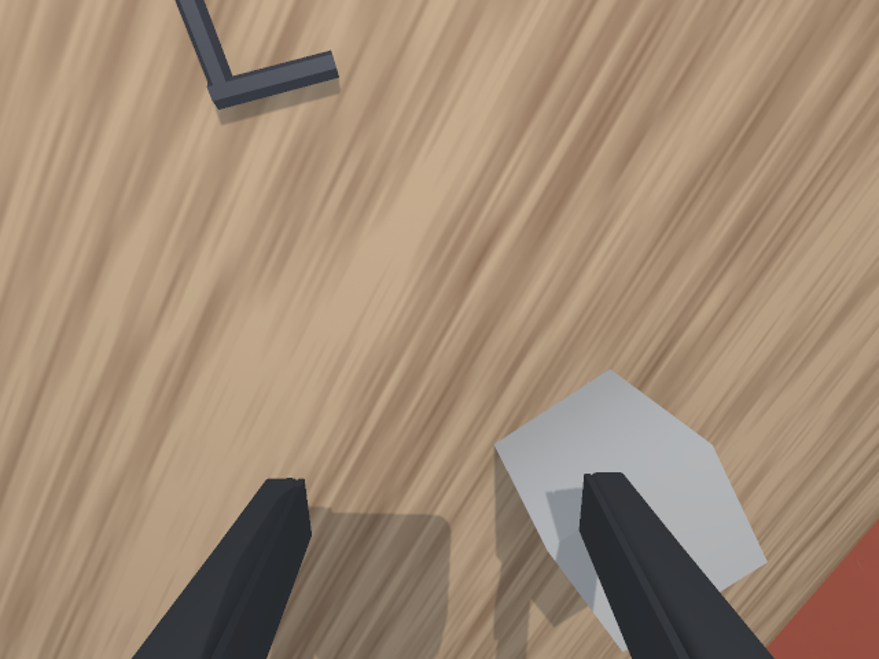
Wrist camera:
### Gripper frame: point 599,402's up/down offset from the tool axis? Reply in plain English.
Looks like 3 mm up.

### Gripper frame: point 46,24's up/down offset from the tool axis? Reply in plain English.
Looks like 103 mm up.

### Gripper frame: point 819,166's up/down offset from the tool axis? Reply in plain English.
Looks like 75 mm up.

